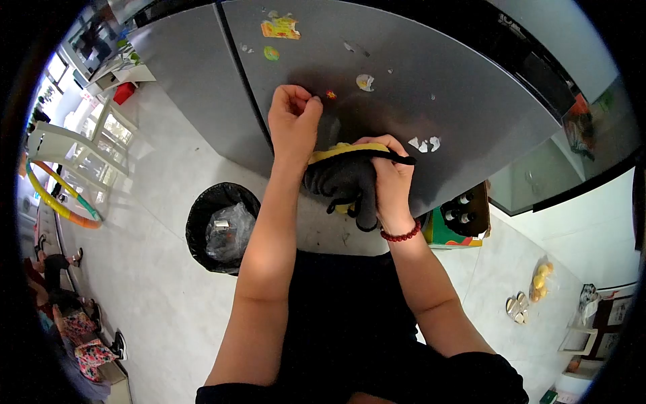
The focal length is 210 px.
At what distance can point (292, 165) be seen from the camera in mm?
247

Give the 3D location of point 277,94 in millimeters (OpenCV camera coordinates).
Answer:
(-73, -143, 242)

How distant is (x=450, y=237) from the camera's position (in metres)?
0.58

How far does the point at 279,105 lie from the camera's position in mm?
238

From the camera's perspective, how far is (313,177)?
32.5cm

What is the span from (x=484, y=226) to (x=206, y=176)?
3.983ft

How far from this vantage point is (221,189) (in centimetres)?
56.2

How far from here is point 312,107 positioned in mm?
244

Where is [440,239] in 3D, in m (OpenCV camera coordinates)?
(0.337, 0.115, 0.575)

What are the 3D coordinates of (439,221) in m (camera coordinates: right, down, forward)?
(0.333, 0.057, 0.581)

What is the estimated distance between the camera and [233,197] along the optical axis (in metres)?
0.57

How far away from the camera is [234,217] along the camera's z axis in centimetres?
58.5

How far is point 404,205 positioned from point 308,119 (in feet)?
0.56

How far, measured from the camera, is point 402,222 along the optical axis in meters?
0.28
